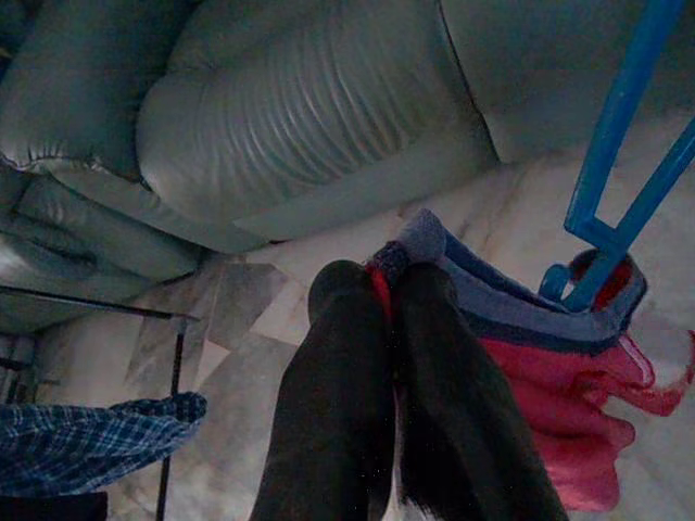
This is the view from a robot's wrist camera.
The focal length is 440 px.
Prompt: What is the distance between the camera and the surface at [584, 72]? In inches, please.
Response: Roughly 20.5 in

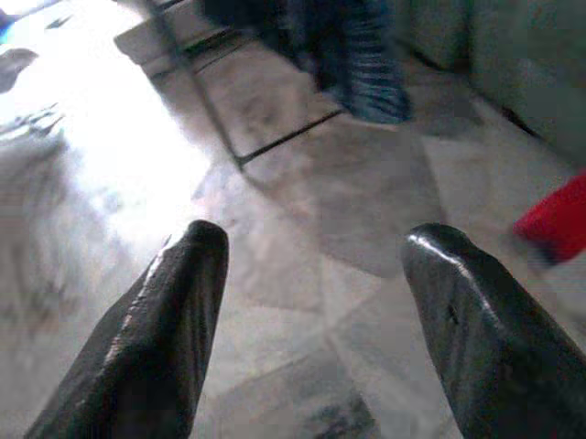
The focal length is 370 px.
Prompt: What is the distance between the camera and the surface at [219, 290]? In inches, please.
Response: Roughly 3.6 in

